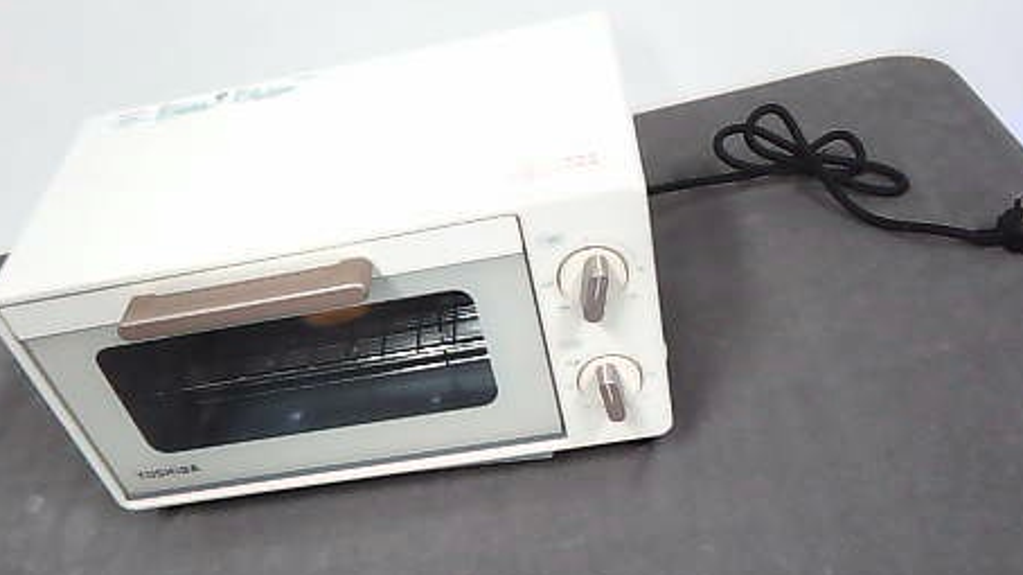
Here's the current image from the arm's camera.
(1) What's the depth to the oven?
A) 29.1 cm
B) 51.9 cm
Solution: B) 51.9 cm
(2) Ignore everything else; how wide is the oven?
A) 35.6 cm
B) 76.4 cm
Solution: A) 35.6 cm
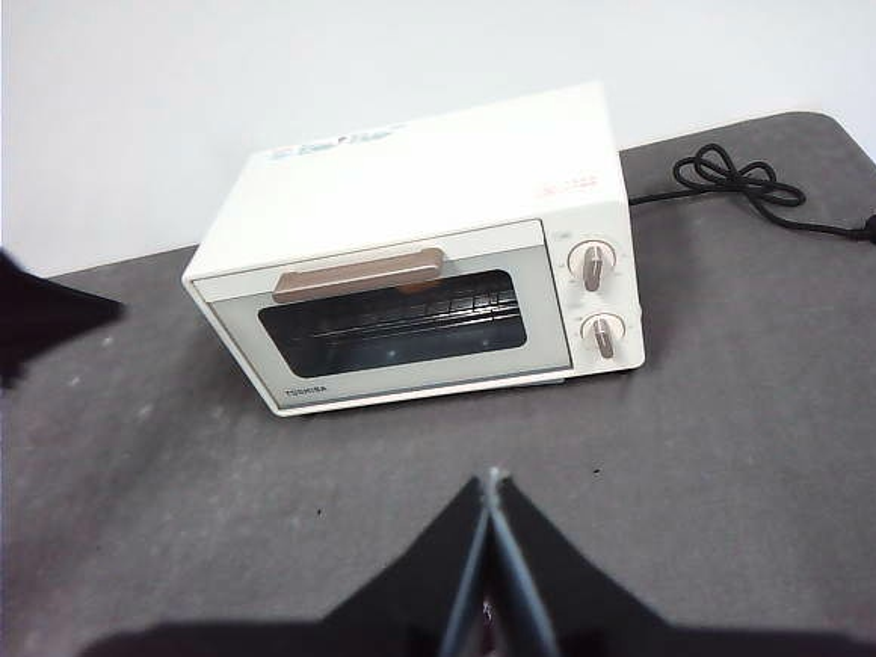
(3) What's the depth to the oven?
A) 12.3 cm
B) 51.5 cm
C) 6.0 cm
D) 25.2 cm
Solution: B) 51.5 cm
